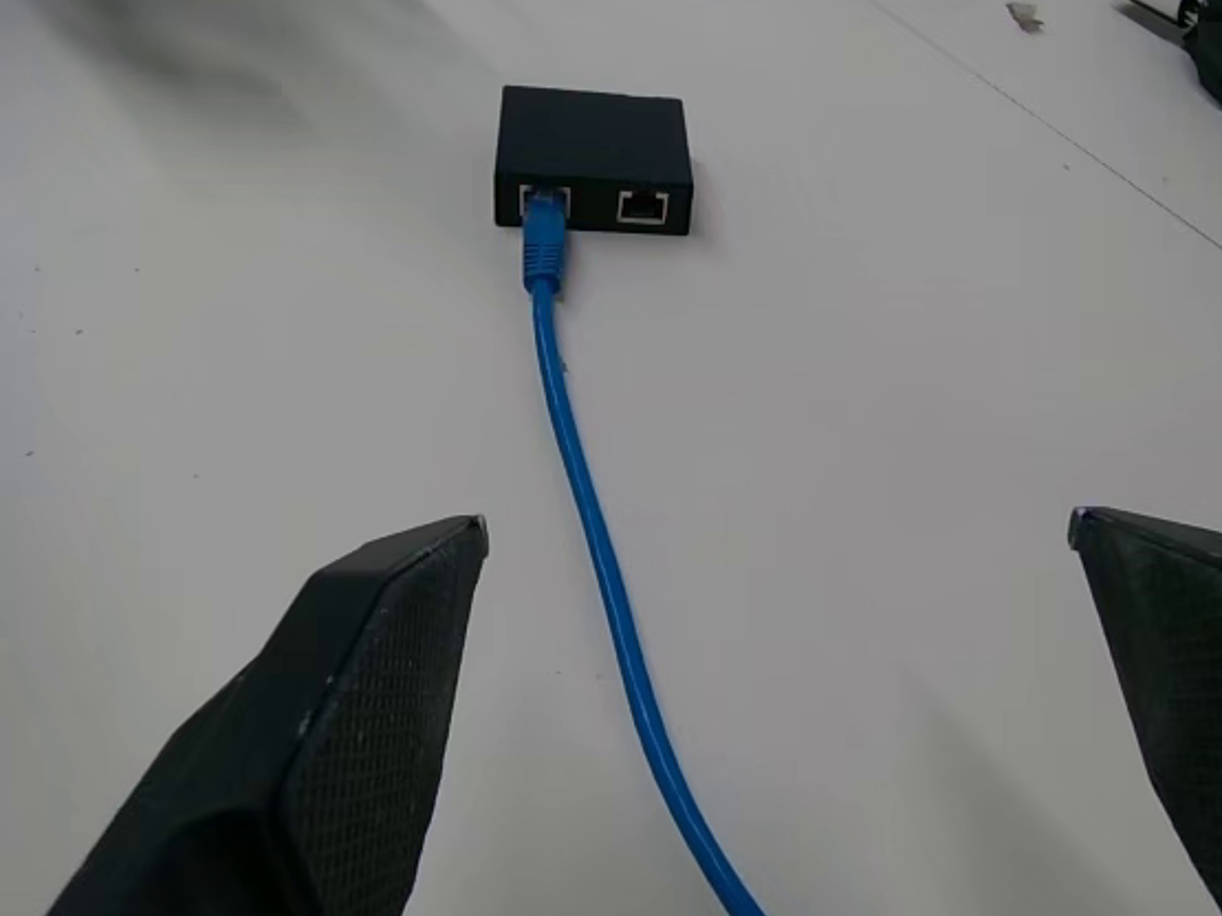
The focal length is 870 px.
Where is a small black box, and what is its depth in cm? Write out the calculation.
Location: (613, 153)
Opposite edges: (499, 155), (690, 166)
Size in pixels = sqrt((690 - 499)^2 + (166 - 155)^2) = 191 px
True size ≈ 5.4 cm
Depth = focal length * true size / size in pixels = 870 * 5.4 / 191 = 24.6 cm
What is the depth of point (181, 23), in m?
0.281
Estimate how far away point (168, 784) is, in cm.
5.9
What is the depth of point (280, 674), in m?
0.065
